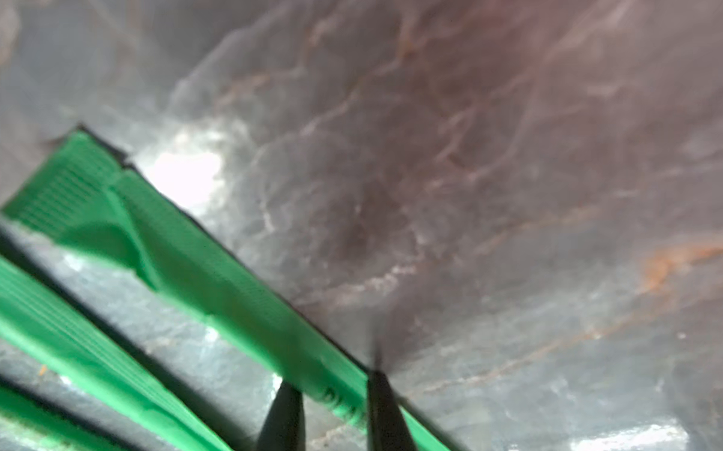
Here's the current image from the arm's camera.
Q: Tell me how far into the scene the spot at pixel (224, 303) sits, measured from the camera.
A: 7.4 centimetres.
Q: camera to the outermost straw at (208, 278) distance pls
A: 6.9 centimetres.
Q: Let me know the depth of the spot at pixel (104, 379).
A: 8.5 centimetres.
Q: Which has the larger depth value, the spot at pixel (654, 272) or the spot at pixel (228, 439)?
A: The spot at pixel (228, 439).
Q: How far off is the spot at pixel (104, 379) from the outermost straw at (208, 278)?
A: 3.8 centimetres.
Q: what is distance of the spot at pixel (658, 388) to the camera
A: 12.0 centimetres.
Q: Is the camera closer to the spot at pixel (223, 384) than to the spot at pixel (228, 322)?
A: No.
